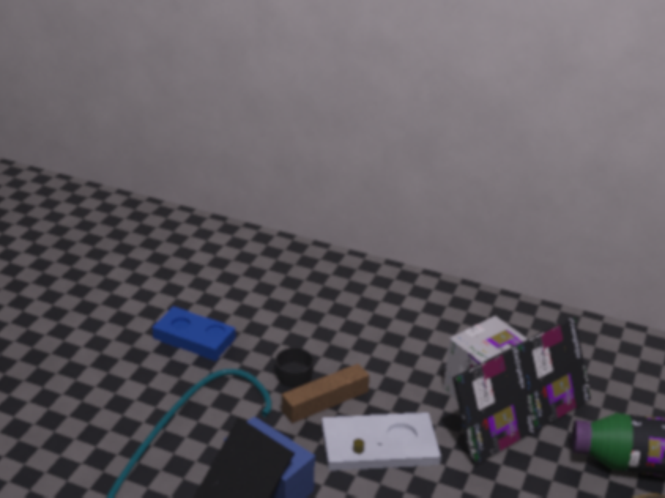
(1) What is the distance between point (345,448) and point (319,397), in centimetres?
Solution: about 6 cm
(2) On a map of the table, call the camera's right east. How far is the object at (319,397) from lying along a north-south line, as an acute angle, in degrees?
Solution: about 55°
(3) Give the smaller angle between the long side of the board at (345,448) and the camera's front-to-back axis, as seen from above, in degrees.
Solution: about 82°
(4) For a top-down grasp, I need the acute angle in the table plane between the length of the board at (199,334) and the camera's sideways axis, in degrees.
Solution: about 25°
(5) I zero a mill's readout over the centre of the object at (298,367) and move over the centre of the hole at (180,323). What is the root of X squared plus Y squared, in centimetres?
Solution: about 14 cm
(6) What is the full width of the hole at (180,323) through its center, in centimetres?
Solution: about 2 cm
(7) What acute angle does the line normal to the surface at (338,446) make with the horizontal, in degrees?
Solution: about 90°
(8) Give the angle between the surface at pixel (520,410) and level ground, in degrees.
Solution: about 65°
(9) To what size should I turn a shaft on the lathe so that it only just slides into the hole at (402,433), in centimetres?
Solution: about 3 cm
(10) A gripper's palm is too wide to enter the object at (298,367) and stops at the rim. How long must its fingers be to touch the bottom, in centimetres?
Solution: about 2 cm
